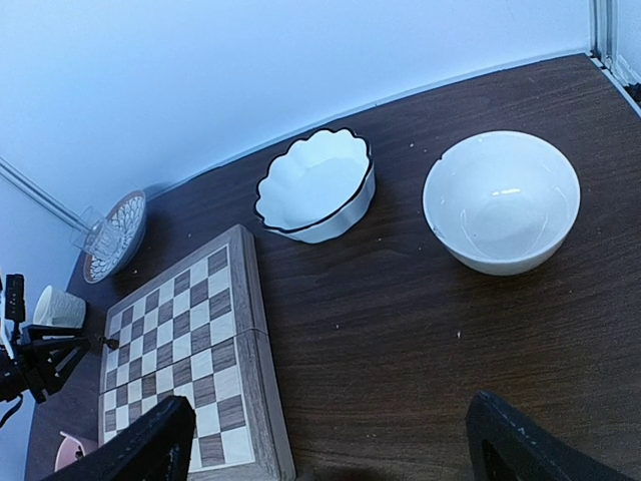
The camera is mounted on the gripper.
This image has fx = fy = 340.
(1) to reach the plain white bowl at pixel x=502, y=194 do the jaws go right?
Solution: yes
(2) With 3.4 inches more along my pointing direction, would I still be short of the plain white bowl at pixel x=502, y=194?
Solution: yes
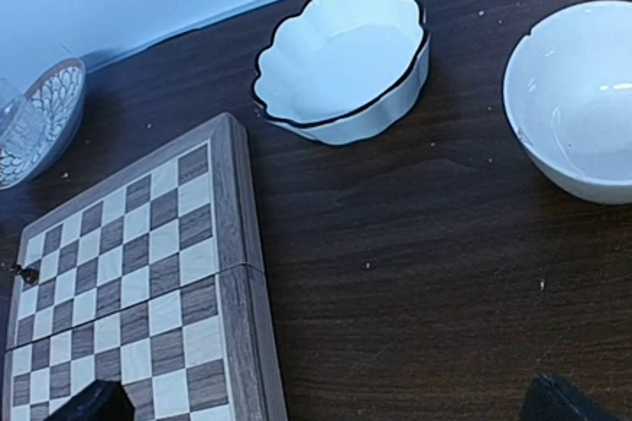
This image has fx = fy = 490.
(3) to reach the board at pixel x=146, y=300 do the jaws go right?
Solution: no
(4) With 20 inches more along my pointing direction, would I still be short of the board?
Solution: no
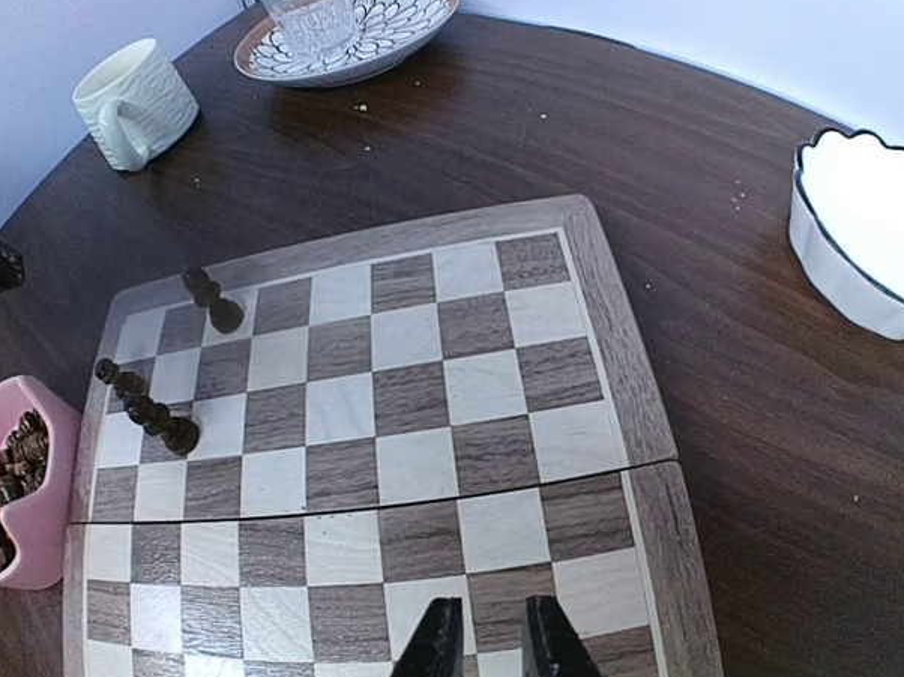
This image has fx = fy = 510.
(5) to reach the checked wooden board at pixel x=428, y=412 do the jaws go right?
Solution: no
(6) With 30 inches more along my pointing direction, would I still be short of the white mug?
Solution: no
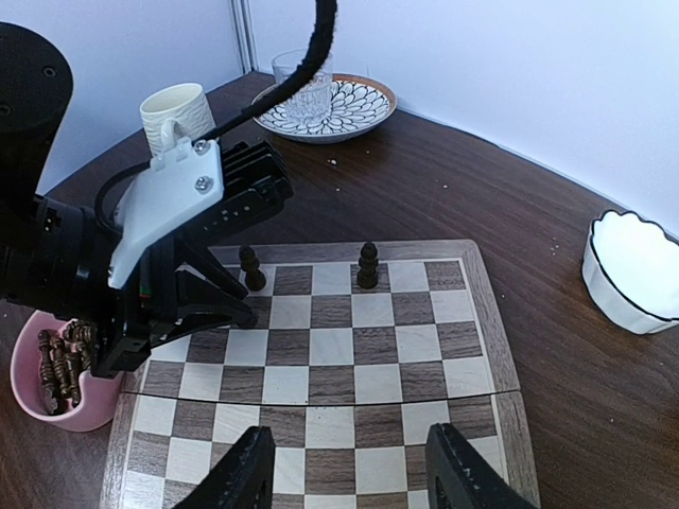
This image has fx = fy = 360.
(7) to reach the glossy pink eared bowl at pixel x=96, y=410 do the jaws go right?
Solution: no
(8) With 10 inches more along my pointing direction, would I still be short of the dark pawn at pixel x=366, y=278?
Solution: no
